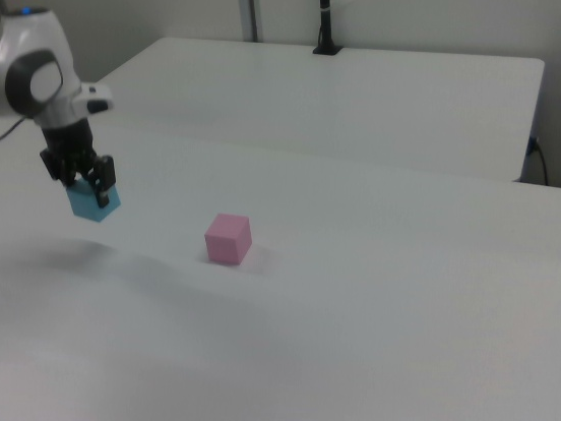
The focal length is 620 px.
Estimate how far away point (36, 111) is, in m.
0.88
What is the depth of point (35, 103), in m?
0.86
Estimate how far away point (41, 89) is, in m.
0.87
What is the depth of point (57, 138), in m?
0.99
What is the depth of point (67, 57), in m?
0.94
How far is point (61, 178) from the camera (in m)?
1.09
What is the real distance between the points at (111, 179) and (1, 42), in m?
0.29
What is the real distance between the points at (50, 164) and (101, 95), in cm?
18.1
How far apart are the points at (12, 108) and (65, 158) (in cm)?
21.0
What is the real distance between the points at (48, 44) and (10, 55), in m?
0.07
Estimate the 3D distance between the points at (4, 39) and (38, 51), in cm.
4.8
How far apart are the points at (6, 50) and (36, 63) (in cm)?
4.4
